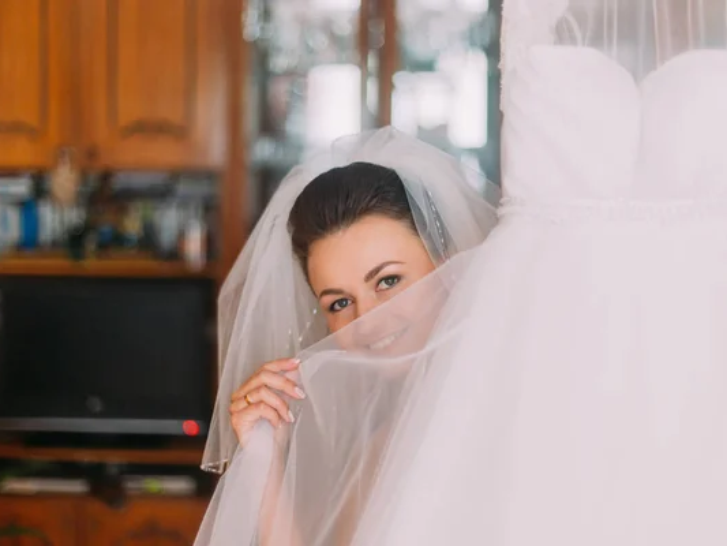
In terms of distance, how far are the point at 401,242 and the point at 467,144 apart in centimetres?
142

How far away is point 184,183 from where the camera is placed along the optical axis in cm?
271

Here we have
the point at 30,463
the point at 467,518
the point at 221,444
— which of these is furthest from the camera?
the point at 30,463

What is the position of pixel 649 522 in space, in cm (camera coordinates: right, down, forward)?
(22, 19, 66)

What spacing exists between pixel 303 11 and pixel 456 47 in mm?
468

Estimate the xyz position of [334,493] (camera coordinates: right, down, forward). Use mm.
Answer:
(-30, 229, 899)

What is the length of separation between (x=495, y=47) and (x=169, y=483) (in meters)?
1.55

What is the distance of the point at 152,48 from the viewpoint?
2.46 m

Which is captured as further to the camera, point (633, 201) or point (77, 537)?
point (77, 537)

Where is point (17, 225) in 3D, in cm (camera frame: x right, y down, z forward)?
(-106, -14, 262)

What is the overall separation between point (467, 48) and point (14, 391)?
5.47ft

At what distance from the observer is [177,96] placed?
2.47 meters

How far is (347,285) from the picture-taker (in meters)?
1.13

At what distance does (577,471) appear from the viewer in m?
0.67

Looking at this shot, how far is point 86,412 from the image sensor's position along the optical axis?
2508 millimetres

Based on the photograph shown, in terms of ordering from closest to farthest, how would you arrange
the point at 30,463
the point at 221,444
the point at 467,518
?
the point at 467,518
the point at 221,444
the point at 30,463

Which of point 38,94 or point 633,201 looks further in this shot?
point 38,94

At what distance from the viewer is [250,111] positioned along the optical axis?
2.49 meters

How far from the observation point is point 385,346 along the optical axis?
89 centimetres

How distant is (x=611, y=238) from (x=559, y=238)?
1.6 inches

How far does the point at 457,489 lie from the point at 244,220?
188 cm

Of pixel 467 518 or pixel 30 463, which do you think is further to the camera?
pixel 30 463

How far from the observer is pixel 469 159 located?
8.16 feet
